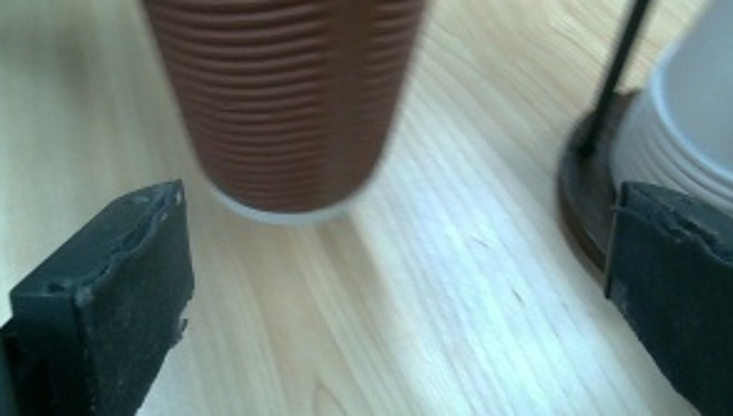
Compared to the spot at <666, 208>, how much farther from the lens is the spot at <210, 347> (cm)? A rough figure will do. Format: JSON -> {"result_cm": 12}
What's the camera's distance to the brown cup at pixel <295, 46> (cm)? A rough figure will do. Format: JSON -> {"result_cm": 11}
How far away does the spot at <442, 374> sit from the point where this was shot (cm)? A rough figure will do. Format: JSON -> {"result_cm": 19}
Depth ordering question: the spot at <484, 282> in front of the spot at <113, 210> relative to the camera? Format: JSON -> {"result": false}
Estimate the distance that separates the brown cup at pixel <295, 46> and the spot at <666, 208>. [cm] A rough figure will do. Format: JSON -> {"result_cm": 7}
